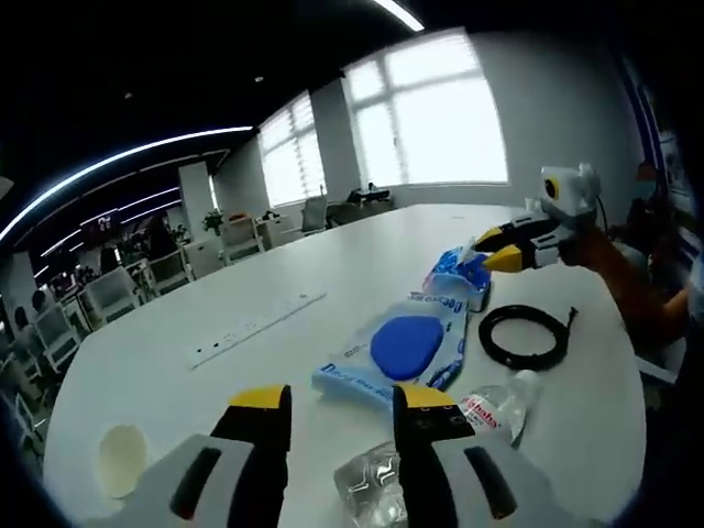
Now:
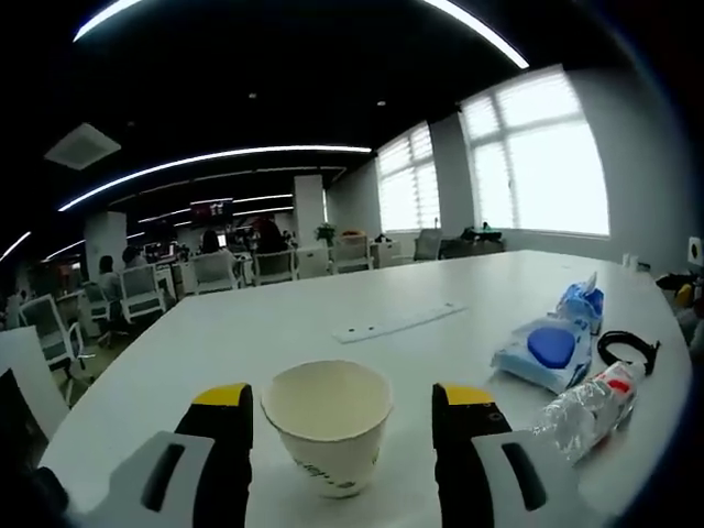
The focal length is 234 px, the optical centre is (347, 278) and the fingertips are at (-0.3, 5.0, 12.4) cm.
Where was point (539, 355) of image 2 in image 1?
[383, 364]
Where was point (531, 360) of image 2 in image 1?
[366, 376]
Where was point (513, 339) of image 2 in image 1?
[352, 343]
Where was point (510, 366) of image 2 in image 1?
[334, 390]
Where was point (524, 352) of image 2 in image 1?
[363, 362]
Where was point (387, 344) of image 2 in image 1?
[228, 362]
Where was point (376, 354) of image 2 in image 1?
[216, 377]
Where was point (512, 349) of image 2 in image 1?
[344, 361]
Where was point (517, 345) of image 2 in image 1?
[355, 353]
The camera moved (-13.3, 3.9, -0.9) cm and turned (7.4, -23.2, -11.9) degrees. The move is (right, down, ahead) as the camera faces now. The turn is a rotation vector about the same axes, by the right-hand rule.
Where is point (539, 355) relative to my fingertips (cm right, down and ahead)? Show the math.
Same point in image 1: (383, 364)
Lens distortion: too large to triangulate
Depth by eye ≈ 19.9 cm
Right of the camera ≈ 23.3 cm
Down from the camera ≈ 9.4 cm
From the fingertips = (right, down, depth) − fingertips = (23.3, 9.4, 19.9) − (-0.3, 5.0, 12.4) = (23.6, 4.4, 7.5) cm
Between the fingers? no
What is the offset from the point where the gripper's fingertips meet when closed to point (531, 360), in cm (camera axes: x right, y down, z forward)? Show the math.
Same point in image 1: (366, 376)
Lens distortion: too large to triangulate
Depth by eye ≈ 19.4 cm
Right of the camera ≈ 21.3 cm
Down from the camera ≈ 9.4 cm
From the fingertips = (right, down, depth) − fingertips = (21.3, 9.4, 19.4) − (-0.3, 5.0, 12.4) = (21.6, 4.4, 7.0) cm
Between the fingers? no
